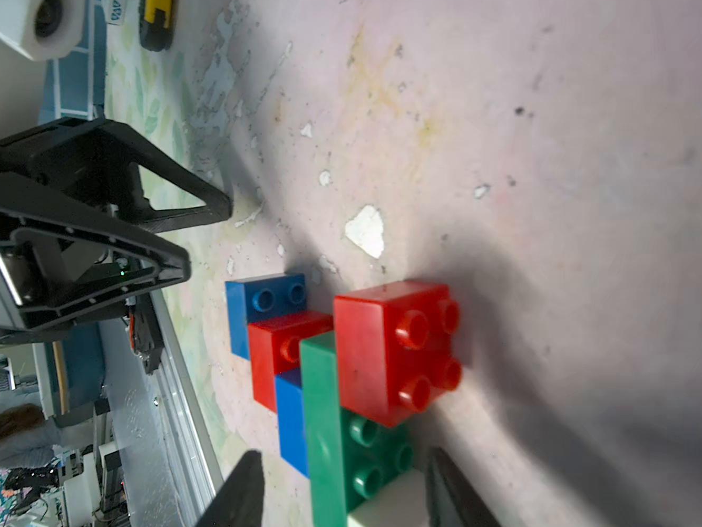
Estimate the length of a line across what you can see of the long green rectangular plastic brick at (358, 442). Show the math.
Real size ≈ 3.6 cm
Endpoints: (307, 447), (411, 438)
Apparent size = √((411 - 307)² + (447 - 438)²) = 104 px
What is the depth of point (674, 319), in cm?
7.3
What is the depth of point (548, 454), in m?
0.09
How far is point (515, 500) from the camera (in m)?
0.10
